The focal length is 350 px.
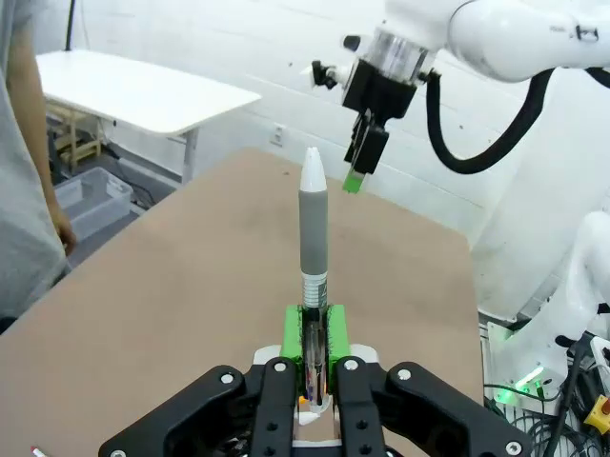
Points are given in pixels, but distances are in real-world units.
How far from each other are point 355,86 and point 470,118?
4.095ft

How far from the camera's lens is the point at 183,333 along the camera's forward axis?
38.2 cm

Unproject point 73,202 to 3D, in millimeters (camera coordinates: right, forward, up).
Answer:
(-1243, 1572, 166)

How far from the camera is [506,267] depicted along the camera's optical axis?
5.434ft

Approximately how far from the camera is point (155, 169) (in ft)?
6.856

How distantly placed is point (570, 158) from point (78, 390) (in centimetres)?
185.9

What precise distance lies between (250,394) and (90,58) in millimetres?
1674

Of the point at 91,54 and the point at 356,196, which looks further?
the point at 91,54

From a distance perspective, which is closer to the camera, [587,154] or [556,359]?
[556,359]

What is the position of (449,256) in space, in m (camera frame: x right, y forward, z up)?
(0.301, 0.674, -0.049)

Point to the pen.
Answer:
(313, 229)

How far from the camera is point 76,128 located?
6.583 ft

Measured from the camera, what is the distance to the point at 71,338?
0.322 m

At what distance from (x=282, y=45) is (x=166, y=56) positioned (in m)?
0.720

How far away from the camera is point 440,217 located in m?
1.662

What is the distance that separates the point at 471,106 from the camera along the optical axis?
4.458 feet

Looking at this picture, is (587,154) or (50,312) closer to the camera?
(50,312)

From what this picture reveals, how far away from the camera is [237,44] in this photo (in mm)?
1548
